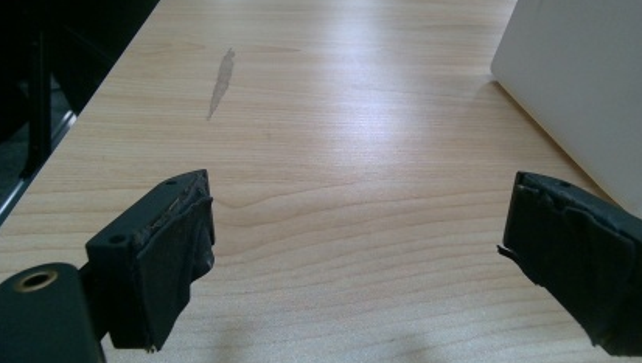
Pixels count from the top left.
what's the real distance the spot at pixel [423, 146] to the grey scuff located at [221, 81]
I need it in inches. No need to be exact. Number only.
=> 5
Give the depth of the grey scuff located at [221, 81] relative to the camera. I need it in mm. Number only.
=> 225
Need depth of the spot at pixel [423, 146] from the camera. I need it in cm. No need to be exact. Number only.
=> 19
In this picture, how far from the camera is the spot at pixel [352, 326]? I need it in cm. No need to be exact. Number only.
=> 12
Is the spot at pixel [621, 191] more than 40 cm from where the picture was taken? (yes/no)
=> no
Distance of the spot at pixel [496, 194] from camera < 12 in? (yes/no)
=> yes
